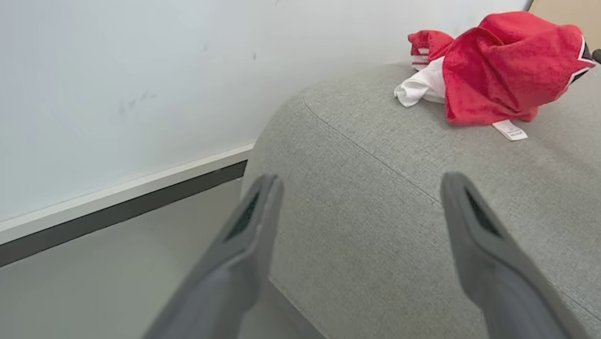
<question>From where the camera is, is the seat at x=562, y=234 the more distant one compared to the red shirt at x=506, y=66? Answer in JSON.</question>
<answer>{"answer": false}</answer>
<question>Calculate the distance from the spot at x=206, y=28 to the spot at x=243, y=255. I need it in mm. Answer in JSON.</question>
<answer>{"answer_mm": 560}</answer>
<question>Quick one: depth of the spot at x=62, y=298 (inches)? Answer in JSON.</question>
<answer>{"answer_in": 22.1}</answer>
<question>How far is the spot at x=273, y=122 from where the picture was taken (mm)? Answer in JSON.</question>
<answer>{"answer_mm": 463}</answer>
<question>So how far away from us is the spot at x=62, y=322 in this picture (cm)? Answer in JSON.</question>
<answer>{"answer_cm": 53.7}</answer>
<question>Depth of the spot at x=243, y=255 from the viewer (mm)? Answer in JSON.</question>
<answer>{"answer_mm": 83}</answer>
